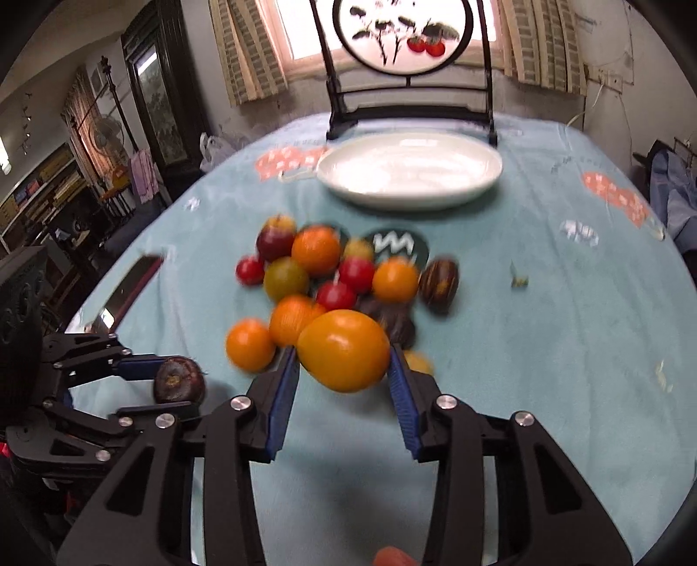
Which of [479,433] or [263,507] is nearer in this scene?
[479,433]

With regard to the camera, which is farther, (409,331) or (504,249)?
(504,249)

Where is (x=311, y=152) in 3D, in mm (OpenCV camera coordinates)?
(-65, -257, 474)

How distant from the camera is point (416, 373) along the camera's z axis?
9.6cm

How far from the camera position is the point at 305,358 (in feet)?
0.362

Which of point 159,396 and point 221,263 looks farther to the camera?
point 221,263

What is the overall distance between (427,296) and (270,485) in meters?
0.164

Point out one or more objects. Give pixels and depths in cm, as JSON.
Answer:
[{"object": "large orange-yellow round fruit", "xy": [344, 351], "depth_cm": 10.1}]

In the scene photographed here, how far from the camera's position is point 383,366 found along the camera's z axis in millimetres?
105

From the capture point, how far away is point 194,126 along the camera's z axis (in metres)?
1.222

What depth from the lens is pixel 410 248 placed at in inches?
9.74

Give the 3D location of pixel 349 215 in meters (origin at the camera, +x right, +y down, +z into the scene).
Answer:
(0.005, -0.080, 0.303)

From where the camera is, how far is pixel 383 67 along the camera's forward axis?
1.410 ft

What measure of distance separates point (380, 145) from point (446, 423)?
0.443 m

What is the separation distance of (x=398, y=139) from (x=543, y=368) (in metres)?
0.413

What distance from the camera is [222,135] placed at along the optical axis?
140.0cm

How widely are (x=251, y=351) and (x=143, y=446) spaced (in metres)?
0.124

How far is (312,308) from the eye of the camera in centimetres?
18.0
